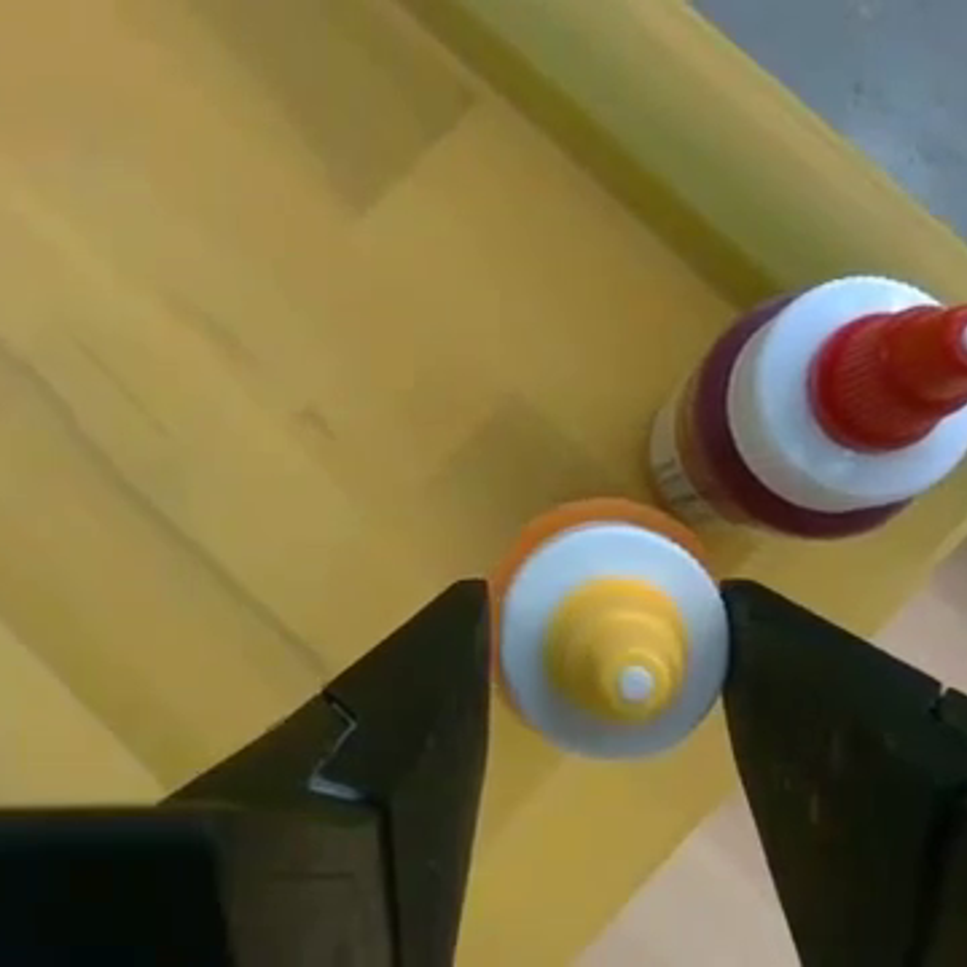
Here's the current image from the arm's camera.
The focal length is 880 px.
(1) Starting above the yellow-capped food coloring bottle located at x=608, y=632, does the gripper need to move right in the image to reach the red-capped bottle located at x=839, y=417?
Solution: yes
(2) Which way in the image should the yellow-capped food coloring bottle located at x=608, y=632 be dragged so it ends up nearer the red-capped bottle located at x=839, y=417, right or left?
Solution: right
(3) If you guide a person facing the camera toward the tray located at x=87, y=404 by clock directions, with 12 straight ahead, is it closer to 3 o'clock or 9 o'clock?
Solution: 3 o'clock
